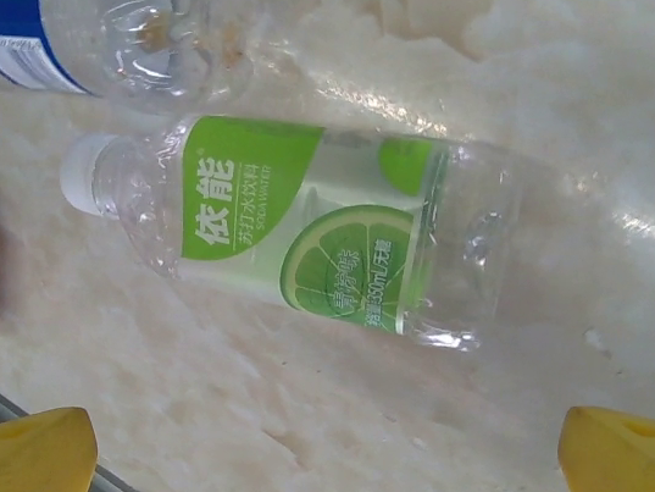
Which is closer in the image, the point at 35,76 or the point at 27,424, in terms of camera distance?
the point at 27,424

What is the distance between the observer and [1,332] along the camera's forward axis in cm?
27.6

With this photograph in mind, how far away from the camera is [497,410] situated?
185 millimetres

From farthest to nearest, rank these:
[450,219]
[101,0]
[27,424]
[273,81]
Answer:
1. [273,81]
2. [101,0]
3. [450,219]
4. [27,424]

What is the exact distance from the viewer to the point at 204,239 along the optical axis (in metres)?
0.147

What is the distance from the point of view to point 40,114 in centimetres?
23.2

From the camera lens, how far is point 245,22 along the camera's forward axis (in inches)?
7.35

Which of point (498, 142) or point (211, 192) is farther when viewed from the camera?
point (498, 142)

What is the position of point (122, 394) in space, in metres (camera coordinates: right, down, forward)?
(-0.109, 0.079, 0.253)

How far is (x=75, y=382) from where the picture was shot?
26.4 centimetres

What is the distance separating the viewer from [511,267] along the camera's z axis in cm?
17.2

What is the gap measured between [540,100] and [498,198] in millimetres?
53

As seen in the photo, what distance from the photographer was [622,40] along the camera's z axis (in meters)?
0.147

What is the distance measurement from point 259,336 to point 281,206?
0.315 feet

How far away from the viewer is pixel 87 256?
241mm

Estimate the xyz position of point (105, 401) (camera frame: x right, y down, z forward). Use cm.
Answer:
(-12.1, 8.4, 25.8)

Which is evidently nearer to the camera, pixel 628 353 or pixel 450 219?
pixel 450 219

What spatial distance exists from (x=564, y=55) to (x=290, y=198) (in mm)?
100

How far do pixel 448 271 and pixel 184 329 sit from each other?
0.479 feet

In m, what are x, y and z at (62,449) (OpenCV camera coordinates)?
(-0.046, 0.036, 0.083)

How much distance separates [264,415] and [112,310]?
9.4 centimetres

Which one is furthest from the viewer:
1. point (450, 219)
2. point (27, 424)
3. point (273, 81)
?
point (273, 81)

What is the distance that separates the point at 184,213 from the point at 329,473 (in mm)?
141
